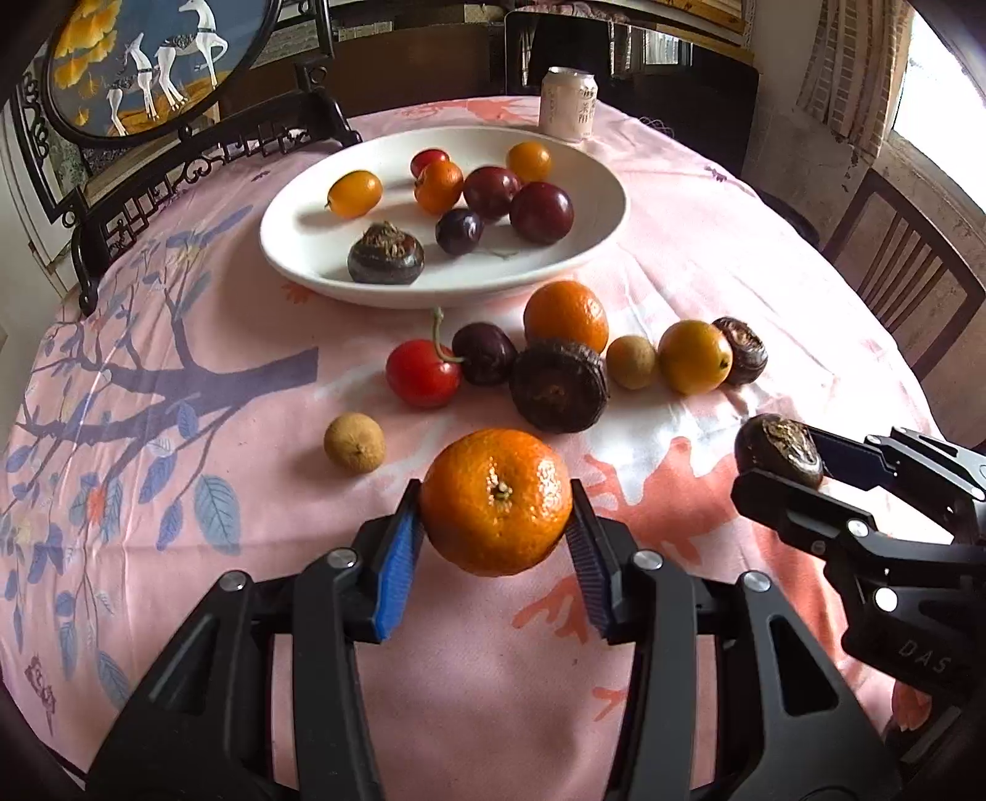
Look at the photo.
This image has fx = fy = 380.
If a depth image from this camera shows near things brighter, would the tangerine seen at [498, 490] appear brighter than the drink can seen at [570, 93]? yes
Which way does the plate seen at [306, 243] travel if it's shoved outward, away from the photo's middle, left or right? left
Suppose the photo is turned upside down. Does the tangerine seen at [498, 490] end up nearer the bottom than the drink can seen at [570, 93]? no
